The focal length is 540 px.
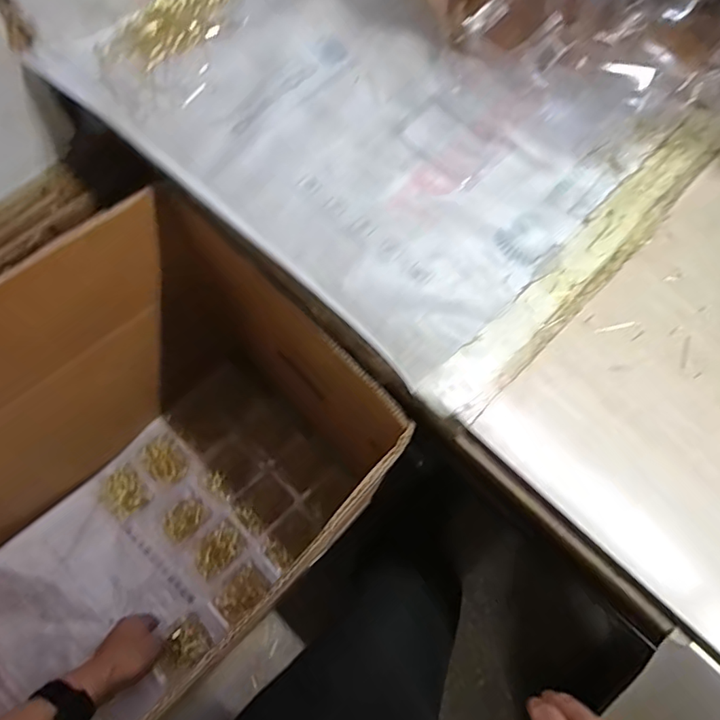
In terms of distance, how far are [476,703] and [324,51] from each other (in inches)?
41.16

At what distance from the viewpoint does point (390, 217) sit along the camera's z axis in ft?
1.479

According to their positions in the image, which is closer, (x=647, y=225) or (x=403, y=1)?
(x=647, y=225)

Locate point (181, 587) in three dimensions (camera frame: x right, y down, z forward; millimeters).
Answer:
(-246, 312, 748)

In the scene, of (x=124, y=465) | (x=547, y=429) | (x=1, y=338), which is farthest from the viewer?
(x=124, y=465)

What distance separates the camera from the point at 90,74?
0.500 m

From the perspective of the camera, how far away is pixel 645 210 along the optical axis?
1.518 feet

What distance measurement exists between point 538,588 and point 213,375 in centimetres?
71.3

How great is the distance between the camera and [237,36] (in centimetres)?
51.8

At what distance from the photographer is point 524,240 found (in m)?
0.447

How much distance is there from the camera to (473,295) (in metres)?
0.428

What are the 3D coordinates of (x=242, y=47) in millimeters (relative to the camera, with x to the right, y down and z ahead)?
(-111, -294, 512)

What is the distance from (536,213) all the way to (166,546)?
649 millimetres

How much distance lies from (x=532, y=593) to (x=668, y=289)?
0.771 m

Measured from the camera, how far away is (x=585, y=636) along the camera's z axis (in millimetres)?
947

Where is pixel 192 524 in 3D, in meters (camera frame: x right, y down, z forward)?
(-0.238, 0.234, 0.774)

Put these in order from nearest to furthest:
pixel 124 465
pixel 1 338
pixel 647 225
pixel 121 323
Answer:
1. pixel 647 225
2. pixel 1 338
3. pixel 121 323
4. pixel 124 465

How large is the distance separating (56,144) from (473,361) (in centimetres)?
48.7

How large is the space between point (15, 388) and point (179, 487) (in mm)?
287

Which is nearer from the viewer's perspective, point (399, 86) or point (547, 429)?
point (547, 429)

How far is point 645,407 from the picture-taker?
0.399m

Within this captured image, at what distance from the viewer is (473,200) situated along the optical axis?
1.502ft

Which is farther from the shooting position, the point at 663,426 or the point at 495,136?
the point at 495,136
